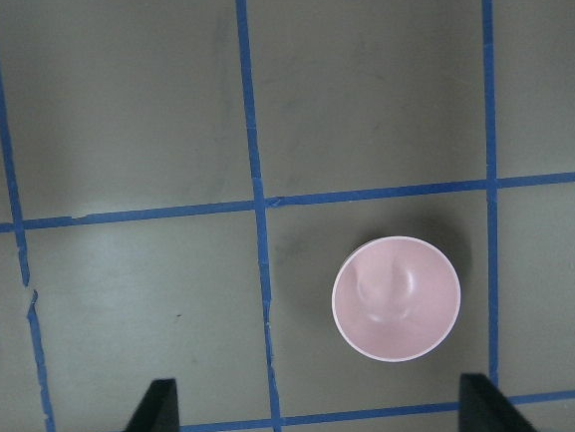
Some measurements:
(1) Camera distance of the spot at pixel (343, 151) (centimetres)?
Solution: about 46 centimetres
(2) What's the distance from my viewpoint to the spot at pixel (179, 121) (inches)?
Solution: about 18 inches
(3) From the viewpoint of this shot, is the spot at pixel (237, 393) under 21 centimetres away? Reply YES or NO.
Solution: NO
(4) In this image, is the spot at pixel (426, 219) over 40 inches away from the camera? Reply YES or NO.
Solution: NO
